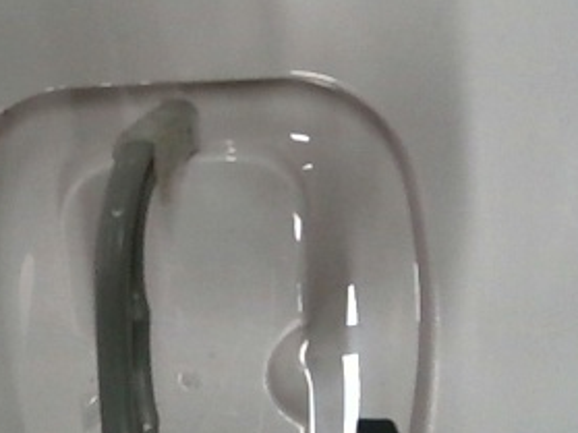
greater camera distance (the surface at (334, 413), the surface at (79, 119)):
the surface at (334, 413)
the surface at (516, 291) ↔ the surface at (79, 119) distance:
97 millimetres
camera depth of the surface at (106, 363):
153 millimetres
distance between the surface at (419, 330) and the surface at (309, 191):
39 millimetres
